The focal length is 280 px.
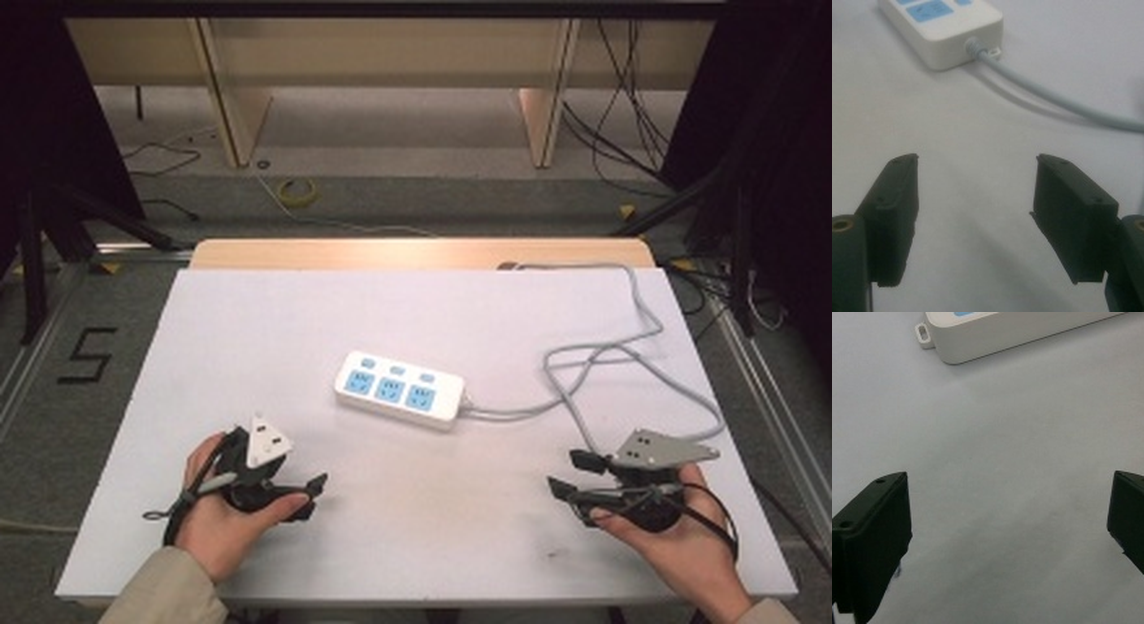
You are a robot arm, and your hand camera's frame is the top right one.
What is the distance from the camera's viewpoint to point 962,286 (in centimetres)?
13.2

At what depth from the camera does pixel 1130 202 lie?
0.163 meters

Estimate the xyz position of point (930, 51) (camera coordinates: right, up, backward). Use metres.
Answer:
(-0.046, 0.082, -0.218)

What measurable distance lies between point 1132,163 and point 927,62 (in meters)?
0.166

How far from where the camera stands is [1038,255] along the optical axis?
0.143m

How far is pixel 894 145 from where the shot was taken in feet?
0.600

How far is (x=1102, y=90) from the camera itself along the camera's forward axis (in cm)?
22.0

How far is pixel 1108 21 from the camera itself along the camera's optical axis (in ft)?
0.935

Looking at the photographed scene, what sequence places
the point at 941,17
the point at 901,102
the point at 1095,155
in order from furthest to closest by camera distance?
the point at 941,17 → the point at 901,102 → the point at 1095,155

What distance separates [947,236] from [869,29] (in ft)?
0.792

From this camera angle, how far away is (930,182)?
0.166m

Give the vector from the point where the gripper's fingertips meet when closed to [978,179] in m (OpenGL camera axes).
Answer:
(-0.001, -0.008, -0.056)

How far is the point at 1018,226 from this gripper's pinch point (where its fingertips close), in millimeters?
54

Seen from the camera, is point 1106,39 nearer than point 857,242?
No

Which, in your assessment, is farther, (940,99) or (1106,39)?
(1106,39)

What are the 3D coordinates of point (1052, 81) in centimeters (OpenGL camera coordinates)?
(4.9, 5.8, -22.7)

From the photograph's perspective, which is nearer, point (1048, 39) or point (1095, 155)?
point (1095, 155)

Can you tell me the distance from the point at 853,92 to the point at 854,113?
2.6cm

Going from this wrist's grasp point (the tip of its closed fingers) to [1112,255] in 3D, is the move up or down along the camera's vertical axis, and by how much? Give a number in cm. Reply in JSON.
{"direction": "down", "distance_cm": 1.8}

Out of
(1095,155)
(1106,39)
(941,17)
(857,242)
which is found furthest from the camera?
(1106,39)

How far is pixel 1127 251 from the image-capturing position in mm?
67

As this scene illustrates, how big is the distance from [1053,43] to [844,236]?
9.84 inches

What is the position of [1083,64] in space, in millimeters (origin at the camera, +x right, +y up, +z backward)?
(77, 75, -241)

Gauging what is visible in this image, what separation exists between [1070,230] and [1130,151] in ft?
0.405

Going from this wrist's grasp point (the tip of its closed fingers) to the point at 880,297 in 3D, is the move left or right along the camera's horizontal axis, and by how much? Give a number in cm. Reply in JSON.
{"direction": "left", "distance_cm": 4.5}

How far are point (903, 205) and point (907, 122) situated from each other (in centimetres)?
13.3

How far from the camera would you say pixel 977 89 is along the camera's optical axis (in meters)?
0.219
